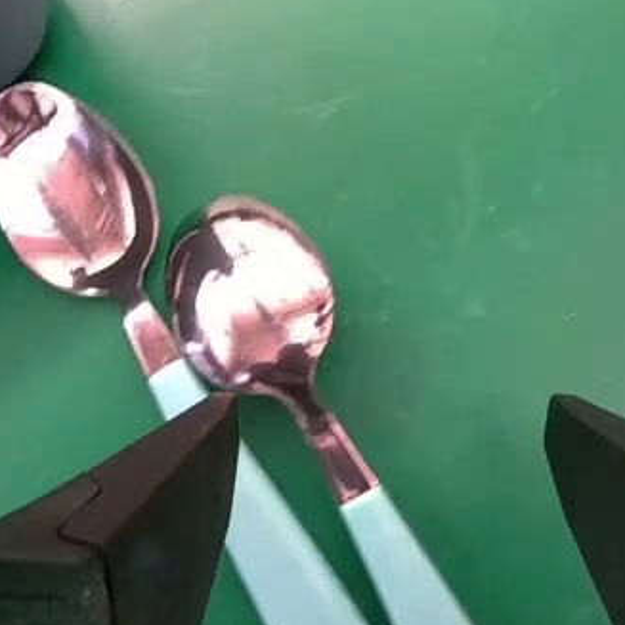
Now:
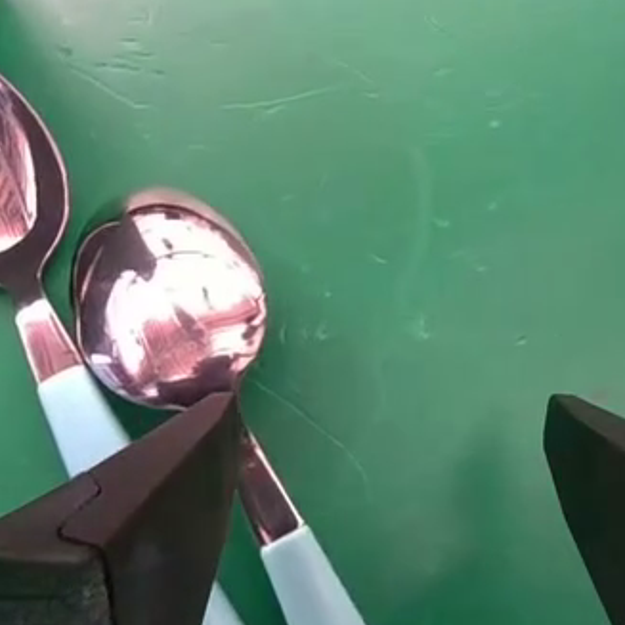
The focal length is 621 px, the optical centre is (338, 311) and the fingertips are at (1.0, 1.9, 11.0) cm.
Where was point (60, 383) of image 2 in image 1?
[165, 375]
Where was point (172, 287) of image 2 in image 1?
[251, 282]
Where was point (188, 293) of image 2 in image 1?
[264, 287]
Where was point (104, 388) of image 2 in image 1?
[202, 378]
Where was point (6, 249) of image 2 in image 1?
[111, 264]
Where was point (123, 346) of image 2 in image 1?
[213, 339]
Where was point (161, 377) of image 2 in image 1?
[248, 364]
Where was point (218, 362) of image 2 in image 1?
[294, 349]
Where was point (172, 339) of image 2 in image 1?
[255, 329]
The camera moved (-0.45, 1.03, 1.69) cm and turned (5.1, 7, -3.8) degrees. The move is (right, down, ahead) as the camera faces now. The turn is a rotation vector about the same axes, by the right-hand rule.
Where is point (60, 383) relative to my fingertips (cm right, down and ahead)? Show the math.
In image 1: (165, 375)
Lens distortion: small
Corrected for the turn = (165, 375) rotated by (-5.1, -7, 3.8) degrees = (71, 421)
Parallax in y = 421 - 383 = 38 px
Pixels from centre = 421 - 311 = 110 px
Depth = (focal length * move down - pixels from centre * move ahead) / parallax = (621 * 1.03 - 110 * 1.69) / 38 = (639.63 - 185.9) / 38 = 453.73 / 38 = 11.9 cm
Right of the camera = (x - centre x) * depth / focal length = (60 - 338) * 11.9 / 621 = -5.3 cm
Down from the camera = (y - centre y) * depth / focal length = (383 - 311) * 11.9 / 621 = 1.4 cm
From the fingertips = (right, down, depth) - fingertips = (-5.3, 1.4, 11.9) - (1.0, 1.9, 11.0) = (-6.3, -0.5, 0.9) cm
Would the fingertips close on that exact spot? no
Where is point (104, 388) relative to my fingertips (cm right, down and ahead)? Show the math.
In image 1: (202, 378)
Lens distortion: small
Corrected for the turn = (202, 378) rotated by (-5.1, -7, 3.8) degrees = (111, 426)
Parallax in y = 426 - 388 = 38 px
Pixels from centre = 426 - 311 = 115 px
Depth = (focal length * move down - pixels from centre * move ahead) / parallax = (621 * 1.03 - 115 * 1.69) / 38 = (639.63 - 194.35) / 38 = 445.28 / 38 = 11.7 cm
Right of the camera = (x - centre x) * depth / focal length = (104 - 338) * 11.7 / 621 = -4.4 cm
Down from the camera = (y - centre y) * depth / focal length = (388 - 311) * 11.7 / 621 = 1.5 cm
From the fingertips = (right, down, depth) - fingertips = (-4.4, 1.5, 11.7) - (1.0, 1.9, 11.0) = (-5.4, -0.4, 0.7) cm
Would the fingertips close on that exact spot? no
